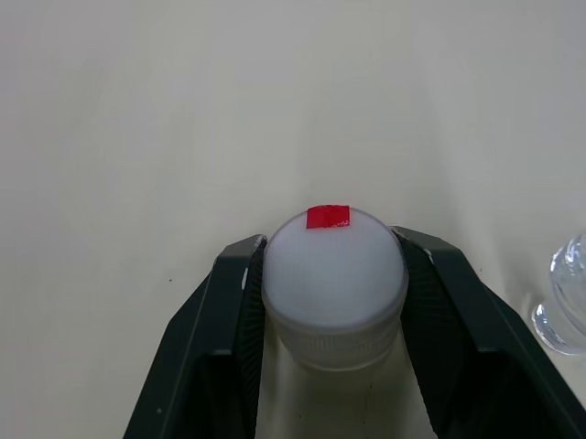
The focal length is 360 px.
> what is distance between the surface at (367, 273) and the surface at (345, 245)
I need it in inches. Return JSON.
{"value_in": 0.3}
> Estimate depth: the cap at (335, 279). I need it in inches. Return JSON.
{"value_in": 3.1}
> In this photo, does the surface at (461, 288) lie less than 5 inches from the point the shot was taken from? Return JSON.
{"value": true}
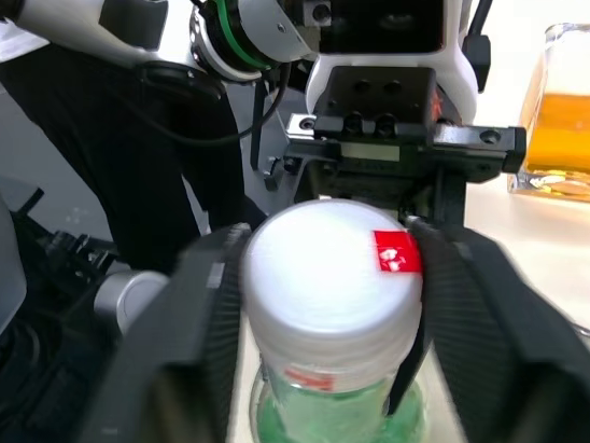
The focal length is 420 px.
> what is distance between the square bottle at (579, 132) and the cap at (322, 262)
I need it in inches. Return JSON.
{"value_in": 11.0}
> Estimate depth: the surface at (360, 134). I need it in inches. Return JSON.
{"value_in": 5.0}
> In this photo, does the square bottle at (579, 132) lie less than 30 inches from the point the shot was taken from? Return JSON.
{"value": true}
